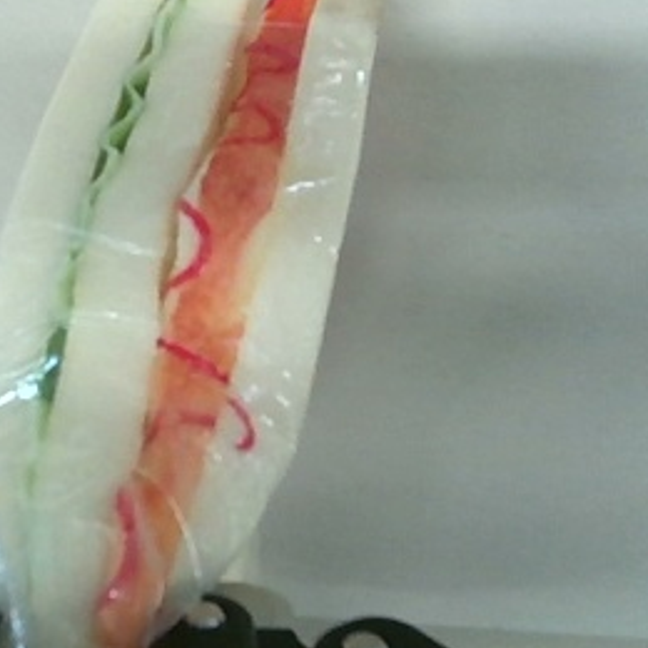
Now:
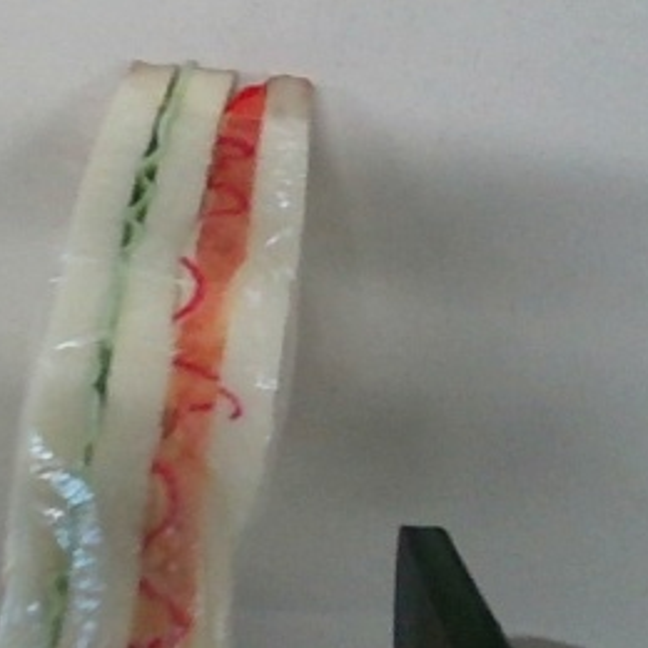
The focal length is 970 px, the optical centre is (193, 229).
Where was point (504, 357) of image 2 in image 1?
out of view
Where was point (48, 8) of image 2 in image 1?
out of view
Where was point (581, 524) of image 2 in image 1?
out of view
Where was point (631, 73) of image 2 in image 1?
out of view
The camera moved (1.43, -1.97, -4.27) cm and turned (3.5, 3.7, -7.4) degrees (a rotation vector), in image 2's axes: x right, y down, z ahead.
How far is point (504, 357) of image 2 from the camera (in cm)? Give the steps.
Match in image 1: out of view, so can't triangulate
Estimated depth ≈ 25.7 cm
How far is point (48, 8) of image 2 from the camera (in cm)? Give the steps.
Match in image 1: out of view, so can't triangulate
Estimated depth ≈ 24.1 cm
